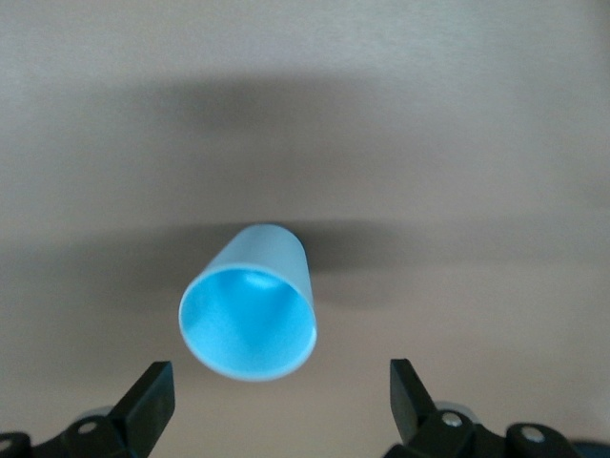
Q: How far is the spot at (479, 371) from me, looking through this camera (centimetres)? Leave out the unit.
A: 31.3
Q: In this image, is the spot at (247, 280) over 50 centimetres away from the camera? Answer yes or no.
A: no
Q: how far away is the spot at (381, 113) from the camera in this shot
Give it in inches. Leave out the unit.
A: 9.2
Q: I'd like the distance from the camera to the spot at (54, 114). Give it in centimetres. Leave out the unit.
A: 24.5
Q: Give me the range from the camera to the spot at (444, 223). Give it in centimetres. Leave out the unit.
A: 26.1
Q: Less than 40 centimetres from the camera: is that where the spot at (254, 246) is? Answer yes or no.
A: yes
